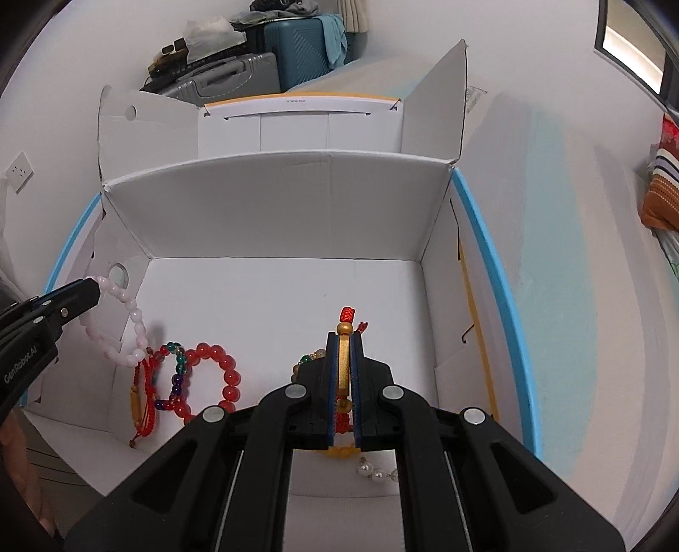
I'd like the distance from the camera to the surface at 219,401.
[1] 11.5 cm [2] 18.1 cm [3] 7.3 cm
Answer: [2]
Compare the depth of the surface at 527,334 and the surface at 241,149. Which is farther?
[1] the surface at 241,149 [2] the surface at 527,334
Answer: [1]
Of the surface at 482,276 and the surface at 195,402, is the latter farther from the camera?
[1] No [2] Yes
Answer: [2]
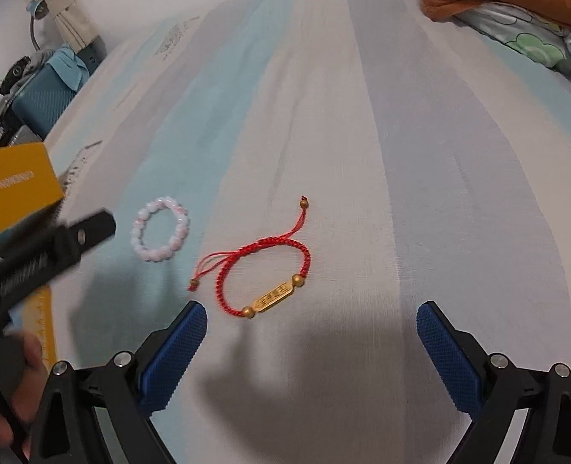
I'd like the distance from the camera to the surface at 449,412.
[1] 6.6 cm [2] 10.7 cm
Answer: [2]
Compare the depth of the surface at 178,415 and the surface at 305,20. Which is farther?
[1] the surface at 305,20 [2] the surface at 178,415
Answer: [1]
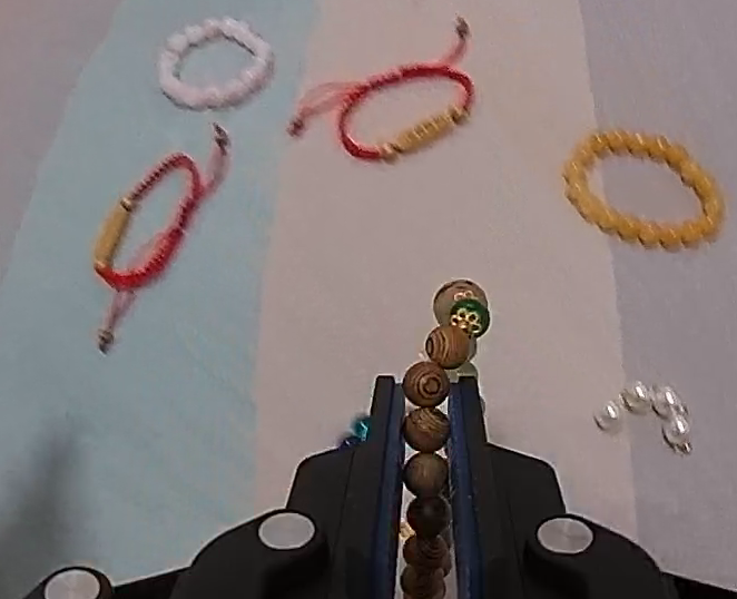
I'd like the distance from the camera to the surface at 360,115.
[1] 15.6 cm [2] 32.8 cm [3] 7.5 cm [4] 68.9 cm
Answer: [2]
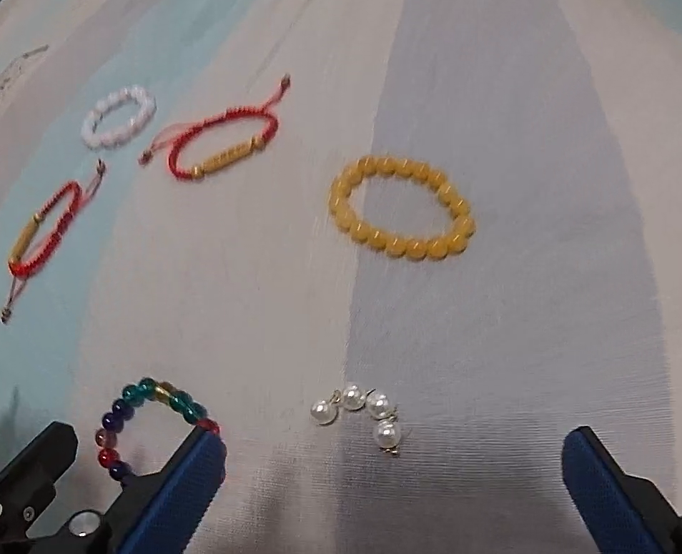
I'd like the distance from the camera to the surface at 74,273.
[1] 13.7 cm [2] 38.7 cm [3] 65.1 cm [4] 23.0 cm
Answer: [4]
